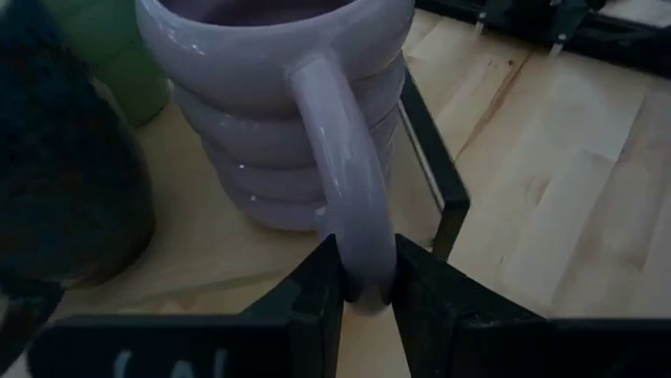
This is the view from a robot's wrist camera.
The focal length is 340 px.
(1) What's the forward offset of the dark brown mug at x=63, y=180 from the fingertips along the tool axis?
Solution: The dark brown mug at x=63, y=180 lies ahead of the gripper tips, along the gripper axis, by 0.6 cm.
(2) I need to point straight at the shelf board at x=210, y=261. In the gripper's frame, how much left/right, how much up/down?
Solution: The alignment correction needed for the shelf board at x=210, y=261 in the tool frame is 7.2 cm left and 3.2 cm down.
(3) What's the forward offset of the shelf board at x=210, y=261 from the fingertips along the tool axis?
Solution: The shelf board at x=210, y=261 lies ahead of the gripper tips, along the gripper axis, by 4.5 cm.
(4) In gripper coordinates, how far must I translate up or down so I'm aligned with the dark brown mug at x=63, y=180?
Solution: The gripper's vertical error to the dark brown mug at x=63, y=180, expressed in its own frame, is 2.2 cm up.
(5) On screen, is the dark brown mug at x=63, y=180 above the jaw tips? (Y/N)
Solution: Y.
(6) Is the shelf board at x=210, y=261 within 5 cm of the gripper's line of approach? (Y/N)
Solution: N
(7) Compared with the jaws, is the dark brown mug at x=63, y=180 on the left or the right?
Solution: Relative to my fingers, the dark brown mug at x=63, y=180 is on my left.
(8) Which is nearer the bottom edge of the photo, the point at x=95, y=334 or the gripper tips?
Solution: The point at x=95, y=334 is closer to the bottom edge than the gripper tips.
